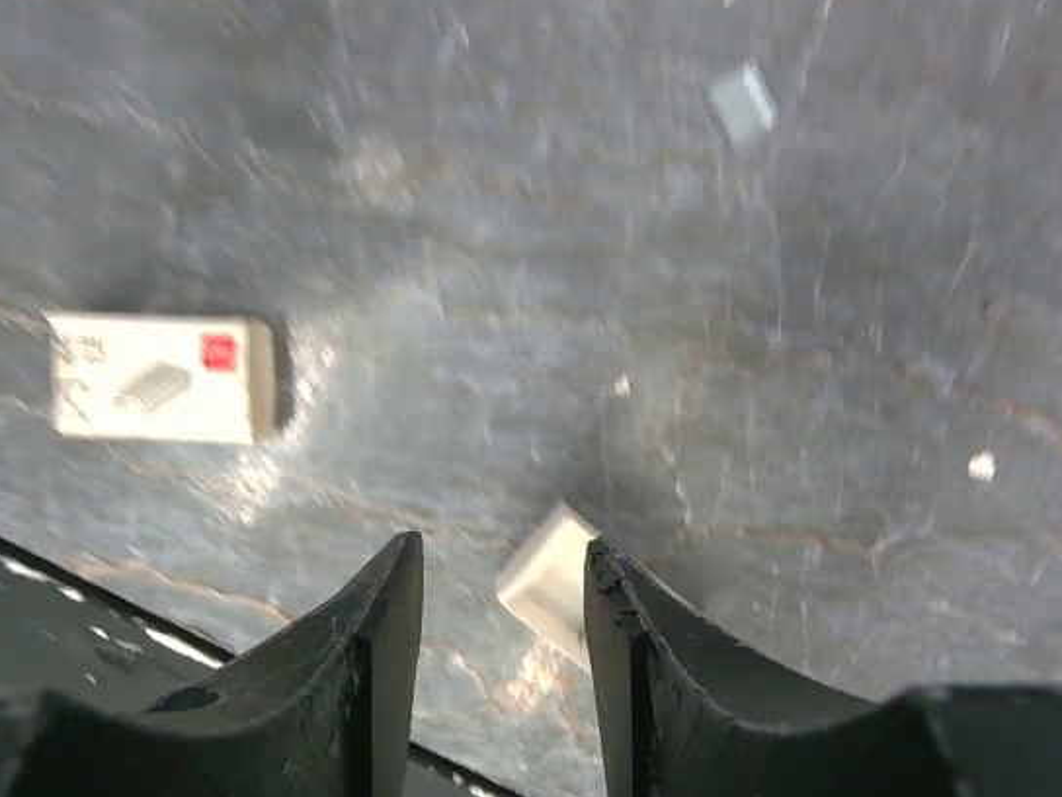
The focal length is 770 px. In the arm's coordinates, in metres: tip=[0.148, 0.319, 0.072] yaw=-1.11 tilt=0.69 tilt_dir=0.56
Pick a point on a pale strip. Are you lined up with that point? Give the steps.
Pale strip: at (551, 573)
Going straight down, the gripper lands at: (520, 483)
Offset right in the picture ~ 0.009 m
Offset up in the picture ~ -0.023 m
Picture right, in the arm's axes = (cos(yaw), sin(yaw)) = (cos(-1.11), sin(-1.11)) = (0.445, -0.896)
Picture up, in the arm's axes = (-sin(yaw), cos(yaw)) = (0.896, 0.445)
Move = offset right * picture right + offset up * picture up = 0.009 * (0.445, -0.896) + (-0.023) * (0.896, 0.445) = (-0.017, -0.018) m
Target = tip + move = (0.148, 0.319) + (-0.017, -0.018) = (0.131, 0.301) m
Length of the move = sqrt((-0.017)**2 + (-0.018)**2) = 0.025 m
Lined up (within 0.02 m)? 0.025 >= 0.02, so no
